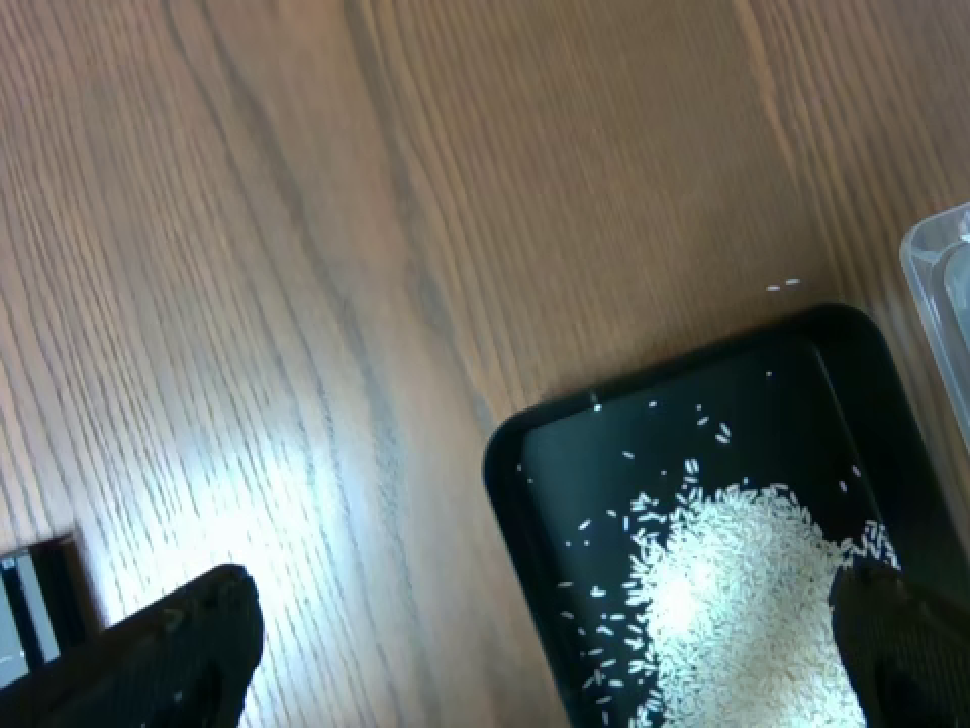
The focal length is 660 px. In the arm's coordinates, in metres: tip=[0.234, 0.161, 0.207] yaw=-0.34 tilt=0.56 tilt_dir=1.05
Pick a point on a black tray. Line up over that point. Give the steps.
Black tray: pixel (801, 385)
Spot straight below the gripper: (490, 479)
Offset right in the image ≈ 0.152 m
Offset up in the image ≈ 0.046 m
Image right, in the arm's axes = (cos(yaw), sin(yaw)) = (cos(-0.34), sin(-0.34)) = (0.943, -0.333)
Image up, in the arm's axes = (-sin(yaw), cos(yaw)) = (0.333, 0.943)
Move = offset right × image right + offset up × image up = 0.152 × (0.943, -0.333) + 0.046 × (0.333, 0.943) = (0.159, -0.007) m
New position = tip + move = (0.234, 0.161) + (0.159, -0.007) = (0.393, 0.154) m
Length of the move = √(0.159² + (-0.007)²) = 0.159 m
Lined up before the move (within 0.02 m)? 0.159 ≥ 0.02, so no
